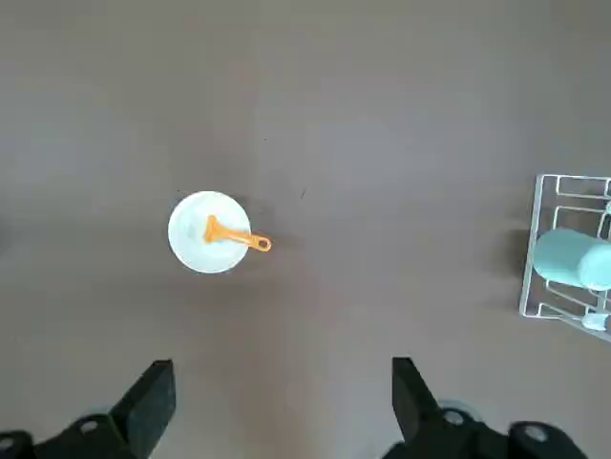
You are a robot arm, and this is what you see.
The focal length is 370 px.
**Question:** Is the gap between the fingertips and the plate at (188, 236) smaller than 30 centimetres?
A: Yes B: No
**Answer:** B

